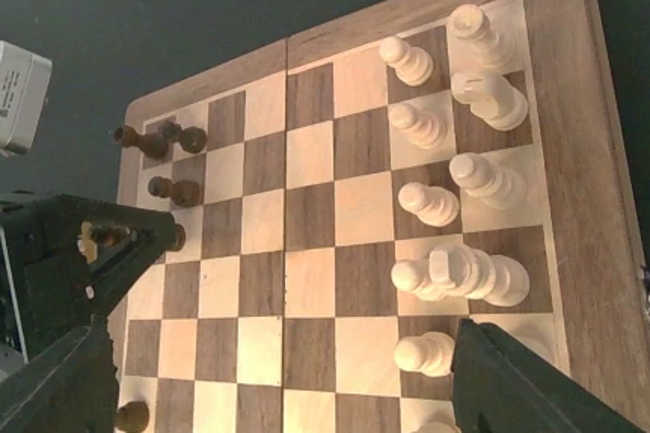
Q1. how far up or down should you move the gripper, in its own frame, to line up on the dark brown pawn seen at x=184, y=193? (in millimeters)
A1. The TCP, moving up or down in the gripper's own frame to center on the dark brown pawn seen at x=184, y=193, needs to go 94 millimeters down.

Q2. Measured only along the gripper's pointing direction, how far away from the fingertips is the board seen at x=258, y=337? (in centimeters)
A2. Moving straight along its axis, the tool tip reaches the level of the board seen at x=258, y=337 after 14.1 centimeters.

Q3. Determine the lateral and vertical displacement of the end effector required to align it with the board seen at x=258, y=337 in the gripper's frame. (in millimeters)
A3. In the tool frame, pointing the fingers straight at the board seen at x=258, y=337 calls for a shift of 9 millimeters left and 130 millimeters down.

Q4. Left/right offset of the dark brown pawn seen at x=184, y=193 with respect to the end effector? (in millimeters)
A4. The side-to-side move that centers the gripper on the dark brown pawn seen at x=184, y=193 is 53 millimeters left.

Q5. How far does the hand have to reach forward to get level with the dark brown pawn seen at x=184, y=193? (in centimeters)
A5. Depth-wise, along the approach, the dark brown pawn seen at x=184, y=193 lies in front of the fingers by 21.5 centimeters.

